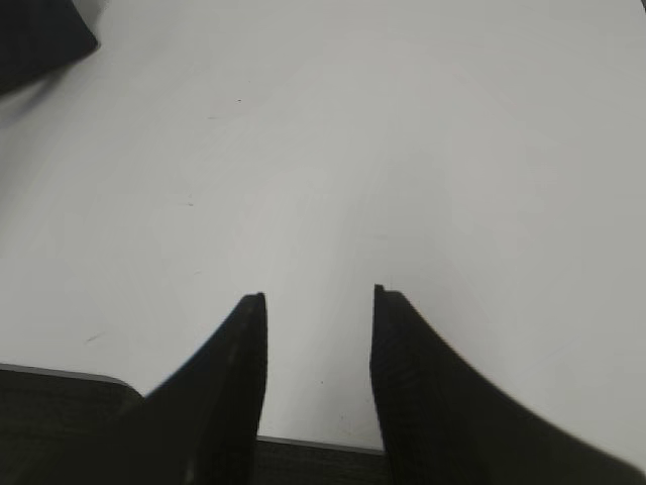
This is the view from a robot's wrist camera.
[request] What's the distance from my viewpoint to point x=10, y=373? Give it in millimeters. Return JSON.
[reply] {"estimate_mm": 335}
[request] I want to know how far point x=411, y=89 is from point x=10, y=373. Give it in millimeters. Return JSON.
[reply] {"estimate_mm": 406}
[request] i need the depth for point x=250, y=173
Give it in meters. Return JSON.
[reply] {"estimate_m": 0.431}
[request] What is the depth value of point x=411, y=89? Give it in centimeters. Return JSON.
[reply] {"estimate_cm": 48.7}
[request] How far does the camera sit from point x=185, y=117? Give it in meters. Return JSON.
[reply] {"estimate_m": 0.467}
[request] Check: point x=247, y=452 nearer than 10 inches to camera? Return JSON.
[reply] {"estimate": true}
